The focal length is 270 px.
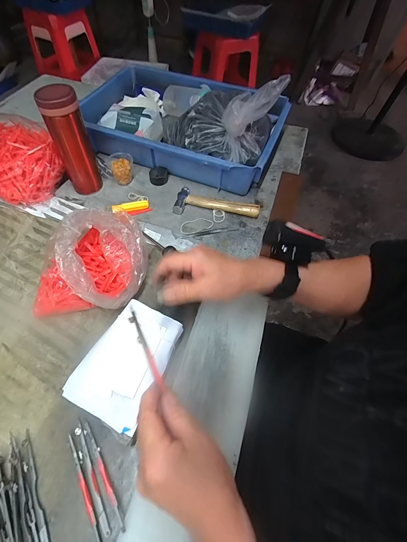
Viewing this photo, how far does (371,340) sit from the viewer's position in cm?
25.9

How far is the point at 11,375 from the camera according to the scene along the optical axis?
34.2cm

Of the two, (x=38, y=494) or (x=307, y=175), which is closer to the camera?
(x=38, y=494)

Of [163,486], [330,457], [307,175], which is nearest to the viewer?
[163,486]

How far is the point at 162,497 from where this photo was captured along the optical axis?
21.0 centimetres

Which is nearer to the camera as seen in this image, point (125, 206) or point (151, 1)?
point (125, 206)

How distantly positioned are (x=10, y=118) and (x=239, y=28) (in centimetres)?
161.6

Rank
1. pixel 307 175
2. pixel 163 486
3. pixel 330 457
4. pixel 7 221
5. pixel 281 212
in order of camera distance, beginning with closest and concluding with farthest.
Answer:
1. pixel 163 486
2. pixel 330 457
3. pixel 7 221
4. pixel 281 212
5. pixel 307 175

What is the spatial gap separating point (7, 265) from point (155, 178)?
30.9cm

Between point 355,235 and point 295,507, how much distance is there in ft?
4.347

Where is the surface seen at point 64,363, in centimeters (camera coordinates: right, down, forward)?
(-18.6, 12.1, 35.5)

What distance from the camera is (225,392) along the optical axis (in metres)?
0.345

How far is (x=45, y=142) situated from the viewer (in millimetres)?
460

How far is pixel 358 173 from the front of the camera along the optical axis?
155.5 centimetres

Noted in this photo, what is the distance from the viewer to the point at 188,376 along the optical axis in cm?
35.0

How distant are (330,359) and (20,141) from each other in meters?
0.586

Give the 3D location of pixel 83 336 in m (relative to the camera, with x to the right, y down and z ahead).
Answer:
(-0.170, 0.090, 0.372)

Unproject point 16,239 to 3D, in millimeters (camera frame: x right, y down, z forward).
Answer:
(-334, -59, 444)

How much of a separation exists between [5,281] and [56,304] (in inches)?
4.71

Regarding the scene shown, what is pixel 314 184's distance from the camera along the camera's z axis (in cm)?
151.4

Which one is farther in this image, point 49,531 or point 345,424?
point 49,531

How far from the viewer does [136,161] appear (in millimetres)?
557

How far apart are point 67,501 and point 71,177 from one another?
0.475 meters
